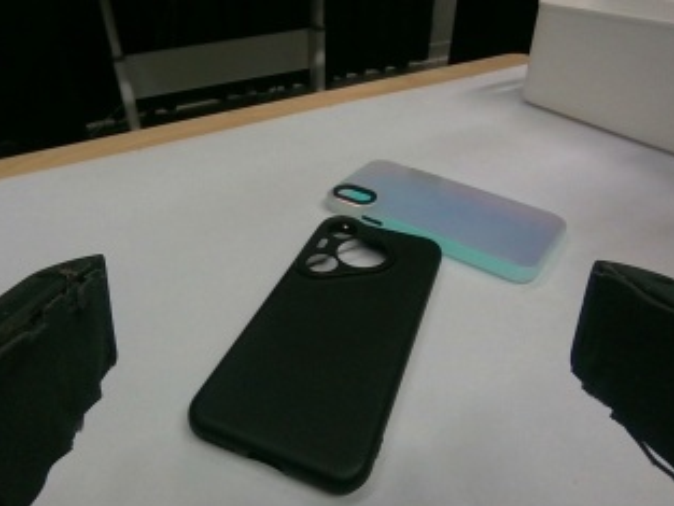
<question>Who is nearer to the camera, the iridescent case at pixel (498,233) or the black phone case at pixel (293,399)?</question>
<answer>The black phone case.</answer>
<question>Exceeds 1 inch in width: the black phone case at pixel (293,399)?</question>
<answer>Yes.</answer>
